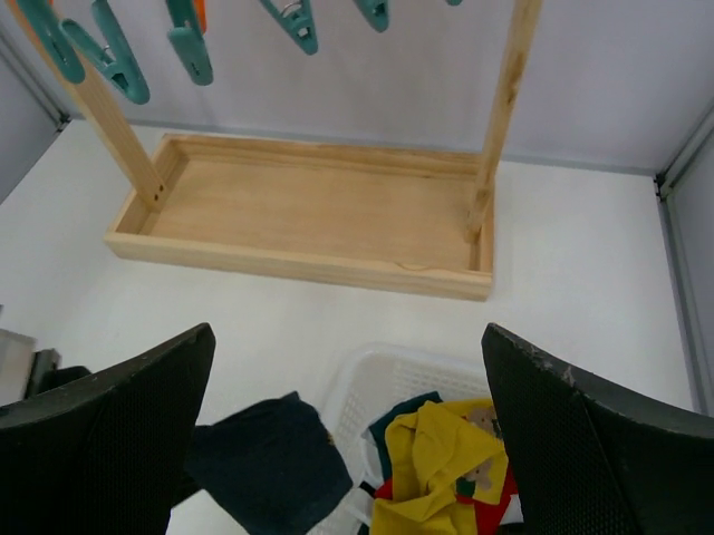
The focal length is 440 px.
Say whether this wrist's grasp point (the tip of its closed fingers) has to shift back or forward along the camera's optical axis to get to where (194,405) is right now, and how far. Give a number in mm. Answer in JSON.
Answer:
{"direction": "back", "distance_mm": 19}

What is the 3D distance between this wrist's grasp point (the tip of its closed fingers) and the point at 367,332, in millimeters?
444

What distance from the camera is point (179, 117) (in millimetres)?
874

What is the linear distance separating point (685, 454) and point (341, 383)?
0.41m

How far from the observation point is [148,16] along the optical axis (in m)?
0.70

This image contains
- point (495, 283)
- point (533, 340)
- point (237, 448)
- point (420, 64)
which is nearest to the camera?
point (237, 448)

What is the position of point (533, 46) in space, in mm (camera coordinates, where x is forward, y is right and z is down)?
(610, 249, -317)

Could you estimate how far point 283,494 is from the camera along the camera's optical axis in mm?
275

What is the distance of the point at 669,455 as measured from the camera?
6.2cm

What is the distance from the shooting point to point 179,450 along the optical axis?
119mm

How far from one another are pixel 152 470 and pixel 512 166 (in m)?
0.74

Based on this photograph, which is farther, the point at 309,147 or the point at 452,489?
the point at 309,147

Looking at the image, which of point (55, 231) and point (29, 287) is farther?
point (55, 231)

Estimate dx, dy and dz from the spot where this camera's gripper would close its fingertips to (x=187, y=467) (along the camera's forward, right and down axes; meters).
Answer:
(0.093, -0.091, 0.090)

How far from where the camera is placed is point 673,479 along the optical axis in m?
0.06

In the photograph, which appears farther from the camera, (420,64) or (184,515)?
(420,64)

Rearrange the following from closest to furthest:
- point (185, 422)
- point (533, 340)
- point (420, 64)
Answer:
point (185, 422)
point (533, 340)
point (420, 64)

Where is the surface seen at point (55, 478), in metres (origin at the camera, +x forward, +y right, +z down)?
(0.070, -0.049, 0.034)

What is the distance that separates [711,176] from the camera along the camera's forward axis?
621 millimetres

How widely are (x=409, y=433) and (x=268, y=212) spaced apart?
426 millimetres

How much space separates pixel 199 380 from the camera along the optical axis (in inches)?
5.29

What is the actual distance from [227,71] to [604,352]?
0.73m

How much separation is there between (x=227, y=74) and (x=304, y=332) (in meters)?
0.49

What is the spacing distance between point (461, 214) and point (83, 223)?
630 mm

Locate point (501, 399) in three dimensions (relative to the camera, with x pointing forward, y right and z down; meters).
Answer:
(0.130, 0.043, 0.038)

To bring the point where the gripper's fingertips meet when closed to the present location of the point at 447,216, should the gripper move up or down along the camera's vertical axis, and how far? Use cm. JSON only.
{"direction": "up", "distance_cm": 10.5}

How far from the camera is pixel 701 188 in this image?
0.64m
